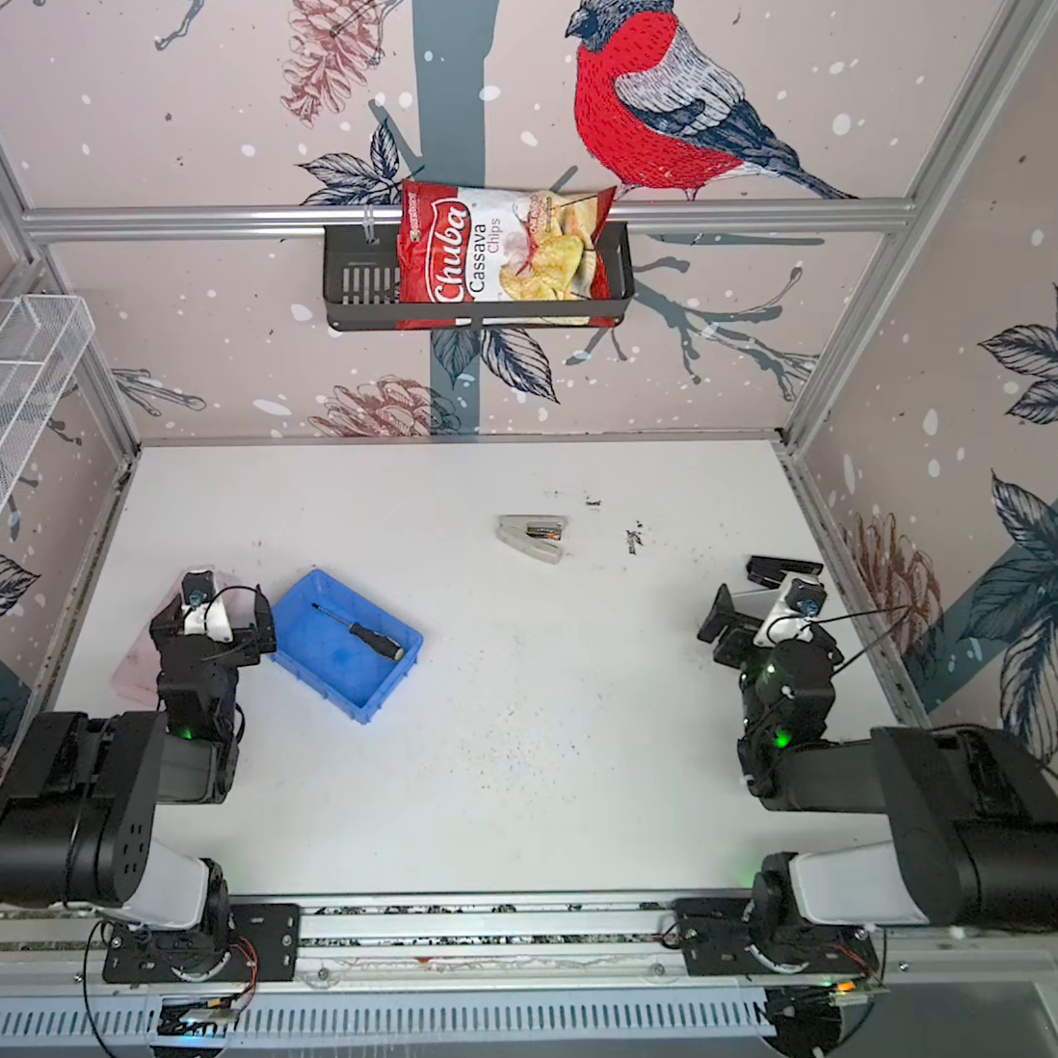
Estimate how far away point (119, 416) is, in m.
1.22
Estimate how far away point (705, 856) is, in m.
0.81
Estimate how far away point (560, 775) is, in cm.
86.8
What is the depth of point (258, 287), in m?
1.05
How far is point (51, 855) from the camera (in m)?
0.44
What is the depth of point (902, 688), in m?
0.99
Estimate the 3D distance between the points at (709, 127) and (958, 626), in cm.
71.0
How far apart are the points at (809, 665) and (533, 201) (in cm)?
60.8
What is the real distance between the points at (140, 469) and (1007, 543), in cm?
124.3
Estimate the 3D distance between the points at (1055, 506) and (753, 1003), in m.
0.61
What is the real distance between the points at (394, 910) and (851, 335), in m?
1.04
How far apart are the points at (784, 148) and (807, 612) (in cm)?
60.0
